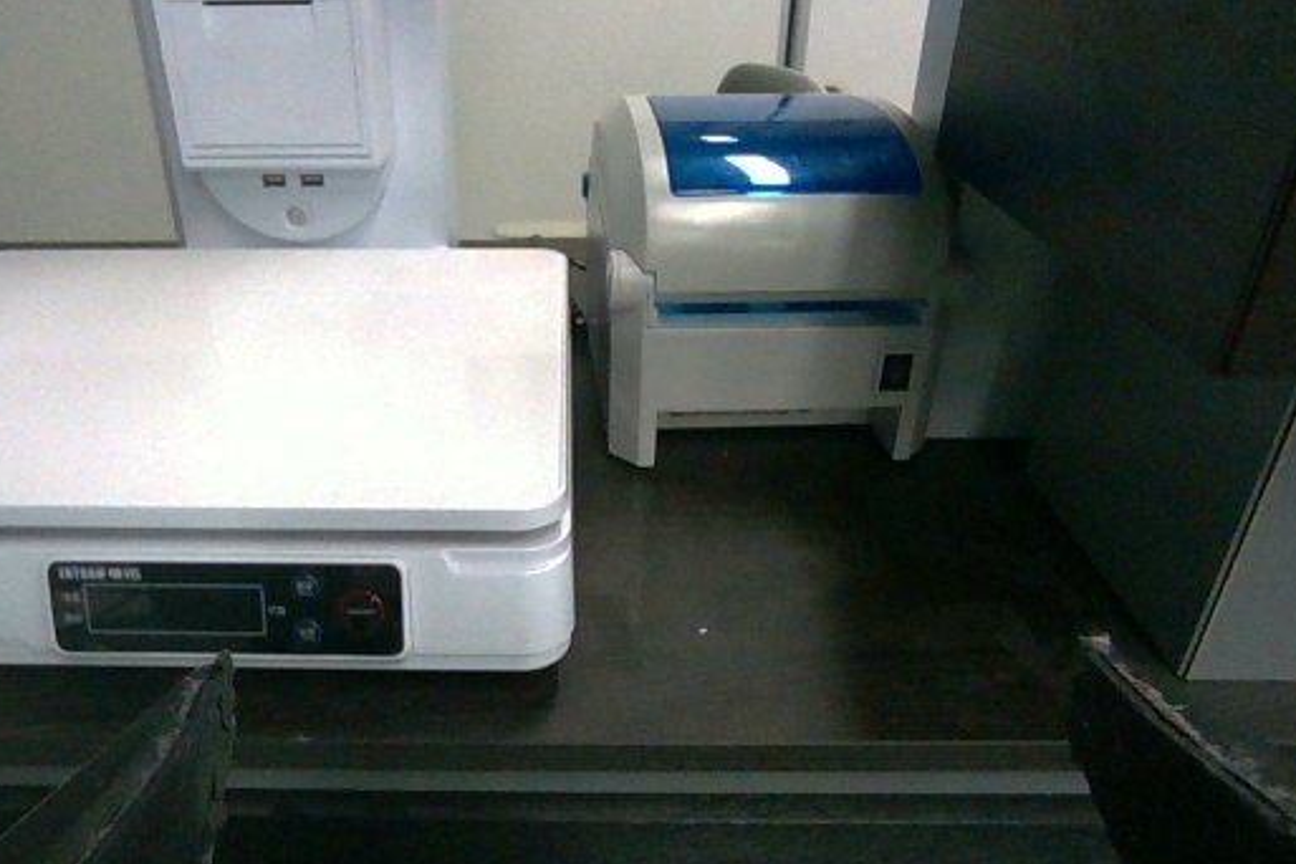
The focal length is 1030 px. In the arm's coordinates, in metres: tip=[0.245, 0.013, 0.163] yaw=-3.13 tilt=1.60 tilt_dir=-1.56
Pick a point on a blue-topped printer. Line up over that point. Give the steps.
Blue-topped printer: pixel (769, 231)
Going straight down, the gripper lands: below the image
Gap right in the image ≈ 0.088 m
Gap up in the image ≈ 0.406 m
Image right, in the arm's axes = (cos(yaw), sin(yaw)) = (cos(-3.13), sin(-3.13)) = (-1.000, -0.012)
Image up, in the arm's axes = (-sin(yaw), cos(yaw)) = (0.012, -1.000)
Move = gap right × image right + gap up × image up = 0.088 × (-1.000, -0.012) + 0.406 × (0.012, -1.000) = (-0.083, -0.407) m
New position = tip + move = (0.245, 0.013) + (-0.083, -0.407) = (0.162, -0.394) m
Distance to move = √((-0.083)² + (-0.407)²) = 0.415 m
Already lined up (within 0.02 m)? 0.415 ≥ 0.02, so no
